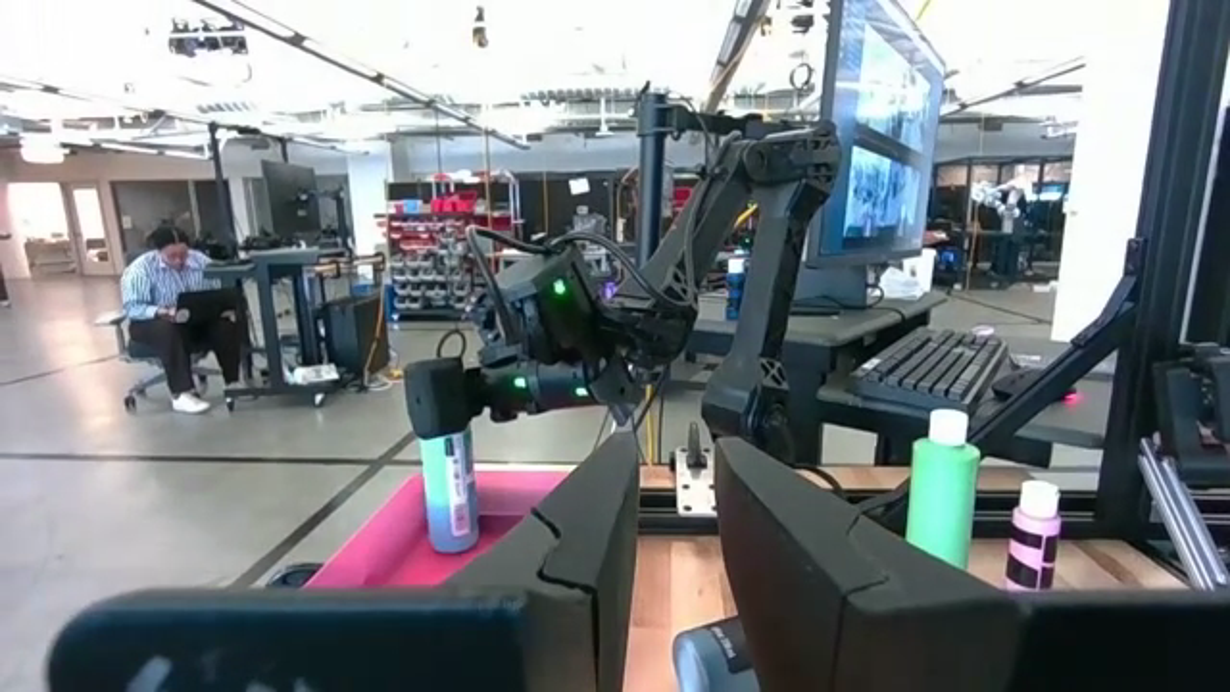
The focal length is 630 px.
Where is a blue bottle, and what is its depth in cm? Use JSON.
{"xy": [450, 489], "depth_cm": 59.7}
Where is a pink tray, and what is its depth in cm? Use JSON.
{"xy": [387, 556], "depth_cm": 57.2}
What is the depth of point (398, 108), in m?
5.118
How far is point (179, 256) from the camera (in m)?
3.653
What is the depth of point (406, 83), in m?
4.933
